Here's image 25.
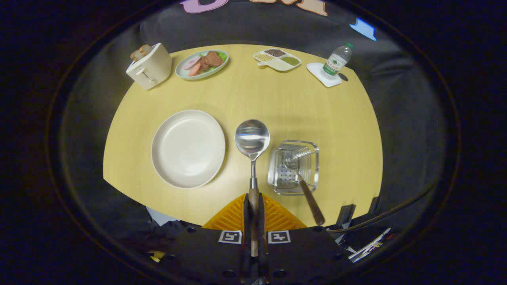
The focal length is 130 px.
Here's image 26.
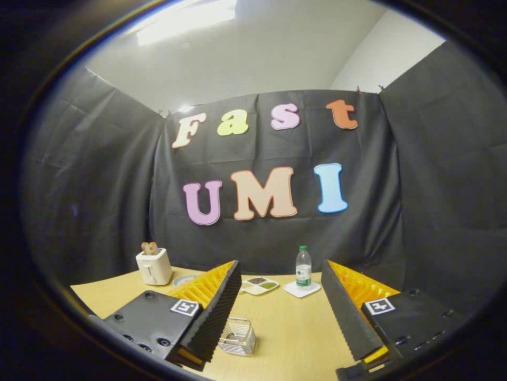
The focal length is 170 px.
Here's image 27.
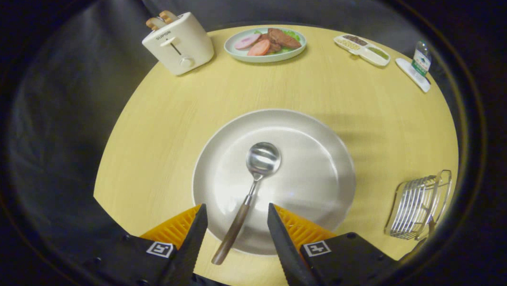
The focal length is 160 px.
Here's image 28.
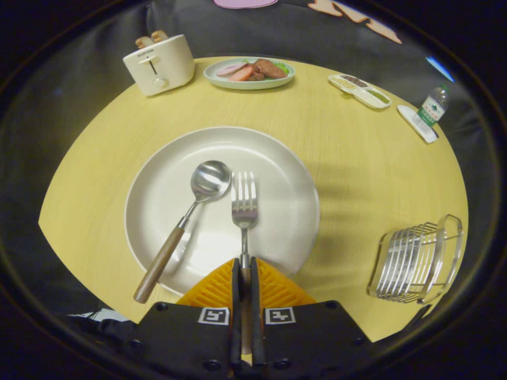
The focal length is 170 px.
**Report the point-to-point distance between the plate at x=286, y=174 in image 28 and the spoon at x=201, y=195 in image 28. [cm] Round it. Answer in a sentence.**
My estimate is 9 centimetres.

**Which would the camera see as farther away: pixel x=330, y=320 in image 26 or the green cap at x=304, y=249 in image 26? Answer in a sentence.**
The green cap at x=304, y=249 in image 26 is the more distant one.

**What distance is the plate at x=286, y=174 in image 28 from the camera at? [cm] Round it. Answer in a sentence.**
Its depth is about 19 centimetres.

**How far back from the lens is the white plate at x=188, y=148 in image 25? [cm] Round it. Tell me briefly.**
Looks like 29 centimetres.

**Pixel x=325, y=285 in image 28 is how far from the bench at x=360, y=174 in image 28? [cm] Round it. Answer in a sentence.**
I'd say 17 centimetres.

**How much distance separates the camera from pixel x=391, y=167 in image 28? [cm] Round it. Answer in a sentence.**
Pixel x=391, y=167 in image 28 sits about 21 centimetres away.

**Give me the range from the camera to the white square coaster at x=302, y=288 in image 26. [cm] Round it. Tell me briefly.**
56 centimetres.

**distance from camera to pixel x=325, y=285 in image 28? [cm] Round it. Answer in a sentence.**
The camera is 15 centimetres from pixel x=325, y=285 in image 28.

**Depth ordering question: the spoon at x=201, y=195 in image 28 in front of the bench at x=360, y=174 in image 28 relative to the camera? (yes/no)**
yes

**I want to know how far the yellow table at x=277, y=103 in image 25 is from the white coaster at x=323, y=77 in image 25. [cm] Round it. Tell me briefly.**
About 25 centimetres apart.

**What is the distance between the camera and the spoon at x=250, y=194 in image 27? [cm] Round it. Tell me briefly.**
Around 18 centimetres.

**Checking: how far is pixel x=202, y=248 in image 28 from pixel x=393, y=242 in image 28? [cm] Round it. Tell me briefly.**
Close to 21 centimetres.

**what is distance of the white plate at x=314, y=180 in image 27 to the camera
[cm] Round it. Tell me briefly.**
About 18 centimetres.

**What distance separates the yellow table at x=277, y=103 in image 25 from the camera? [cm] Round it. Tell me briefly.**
Roughly 34 centimetres from the viewpoint.

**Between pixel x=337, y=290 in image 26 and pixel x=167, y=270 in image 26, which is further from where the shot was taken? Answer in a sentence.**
The farther one is pixel x=167, y=270 in image 26.

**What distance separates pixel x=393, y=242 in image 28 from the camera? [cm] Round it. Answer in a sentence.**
It's about 14 centimetres away.

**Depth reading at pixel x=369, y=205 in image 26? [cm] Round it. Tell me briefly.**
Approximately 75 centimetres.

